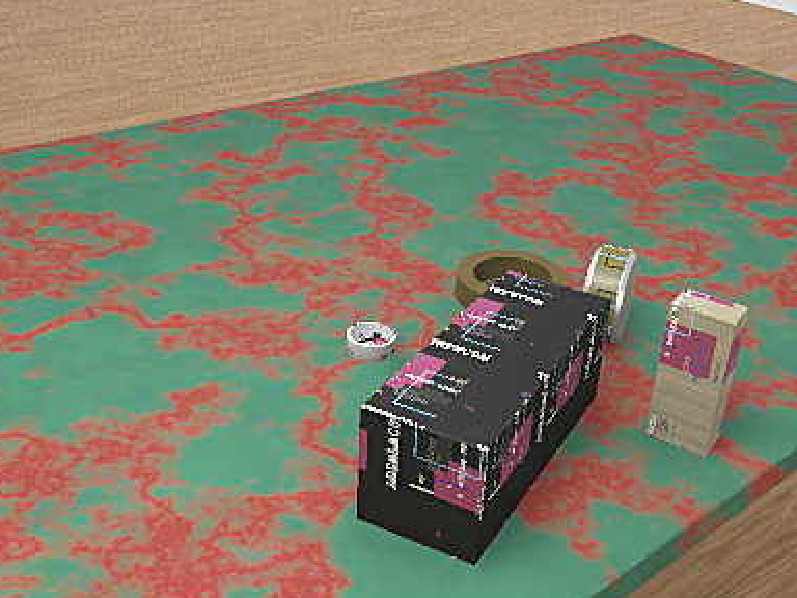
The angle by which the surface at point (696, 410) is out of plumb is 0 deg.
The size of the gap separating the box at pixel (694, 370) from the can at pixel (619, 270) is 3.5 inches.
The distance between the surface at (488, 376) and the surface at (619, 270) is 9.4 inches.
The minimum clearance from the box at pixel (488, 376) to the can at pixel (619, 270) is 2.3 inches.
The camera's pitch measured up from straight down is 62 deg.
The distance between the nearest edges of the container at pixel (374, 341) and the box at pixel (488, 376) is 3.3 inches.
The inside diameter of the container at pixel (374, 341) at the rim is 1.5 inches.
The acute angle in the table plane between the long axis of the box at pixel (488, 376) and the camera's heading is 28 deg.
